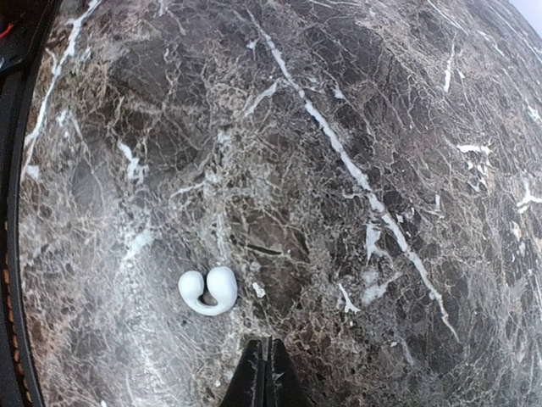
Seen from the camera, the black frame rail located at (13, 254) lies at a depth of 12.9 cm.
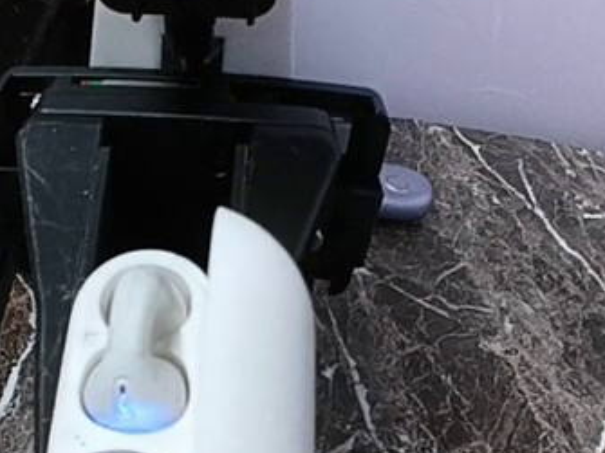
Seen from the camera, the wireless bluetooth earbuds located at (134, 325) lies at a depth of 8.8 cm.
